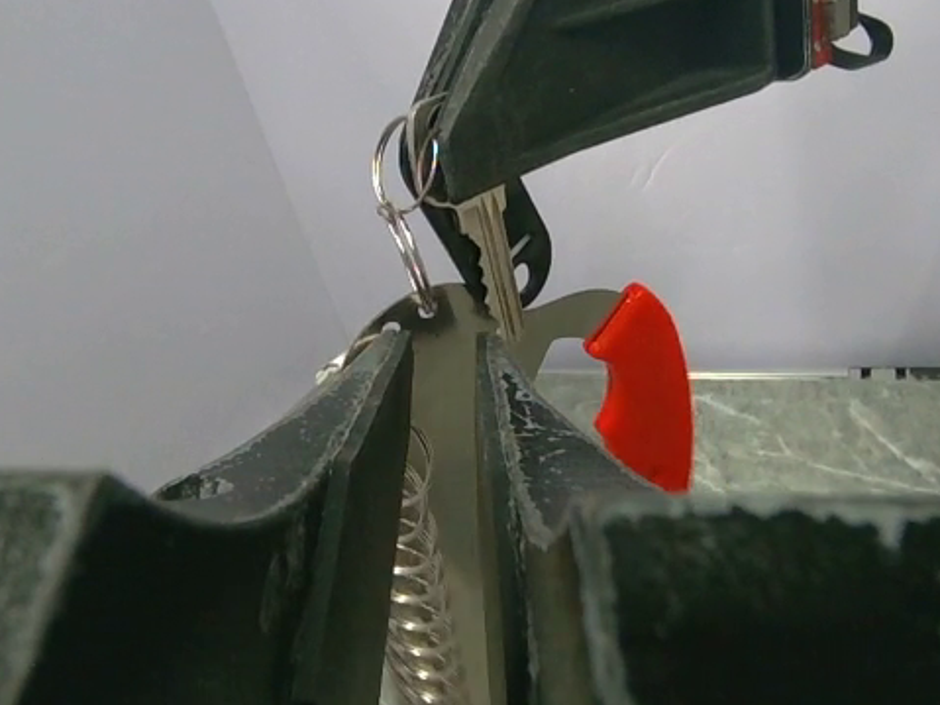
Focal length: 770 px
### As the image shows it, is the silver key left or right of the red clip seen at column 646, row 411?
left

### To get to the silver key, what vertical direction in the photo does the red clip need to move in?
up

